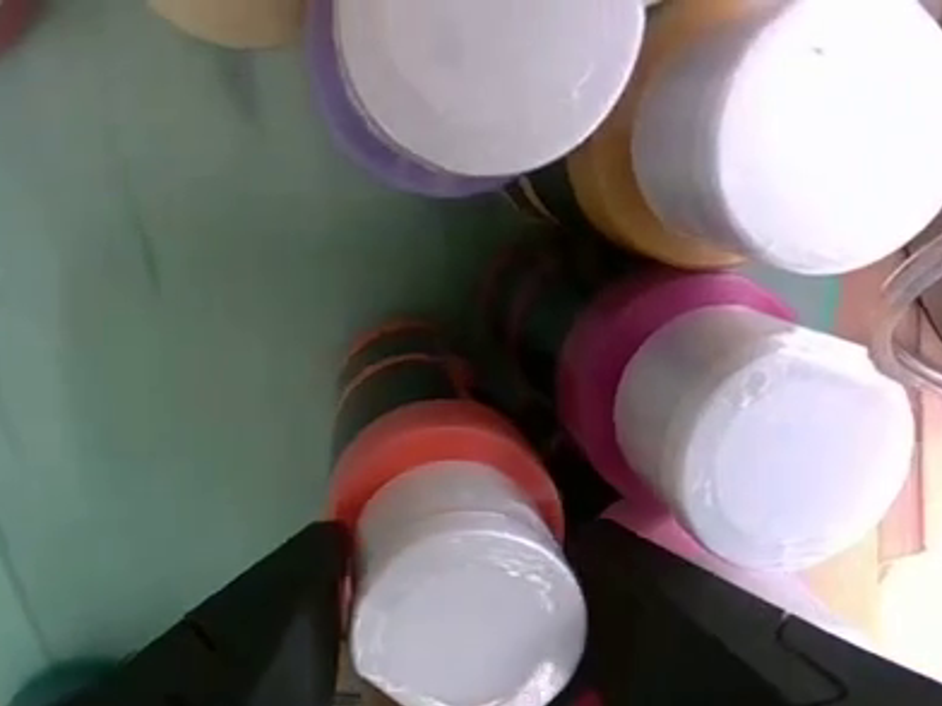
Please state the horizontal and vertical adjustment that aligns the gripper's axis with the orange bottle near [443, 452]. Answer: Move 0.5 centimeters to the left and 1.7 centimeters up to align with the orange bottle near [443, 452].
